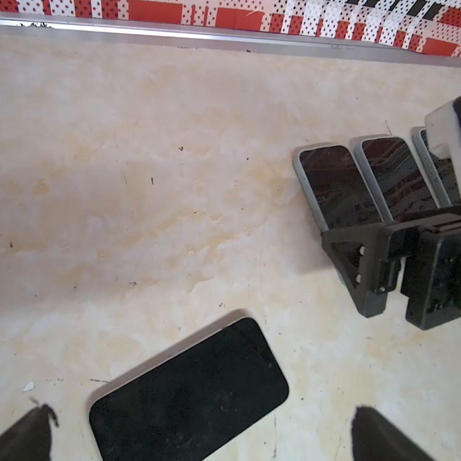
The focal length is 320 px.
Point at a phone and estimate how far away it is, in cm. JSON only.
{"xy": [178, 412], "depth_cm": 23.4}
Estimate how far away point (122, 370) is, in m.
0.242
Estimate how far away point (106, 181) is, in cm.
29.0
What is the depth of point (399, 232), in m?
0.213
